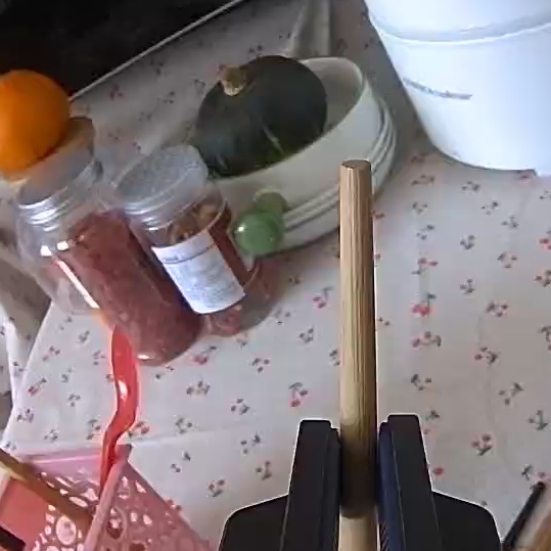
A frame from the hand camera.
Can the hand, opened 6cm, get around the squash at (265, 108)? Answer yes or no.
No

i need the depth for the wooden chopstick at (38, 483)
A rough figure will do.
33cm

depth of the squash at (265, 108)
A rough figure will do.
52cm

